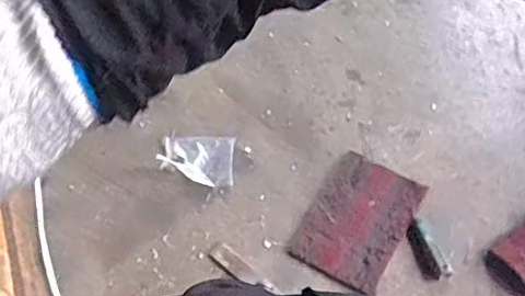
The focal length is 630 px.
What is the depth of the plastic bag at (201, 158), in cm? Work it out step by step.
Endpoints: (155, 157), (233, 158)
Actual span ≈ 13.4 cm
Span in the image = √((233 - 155)² + (158 - 157)²) = 78 px
Distance from the camera = focal length · actual span / span in the image = 630 · 13.4 / 78 = 108.2 cm
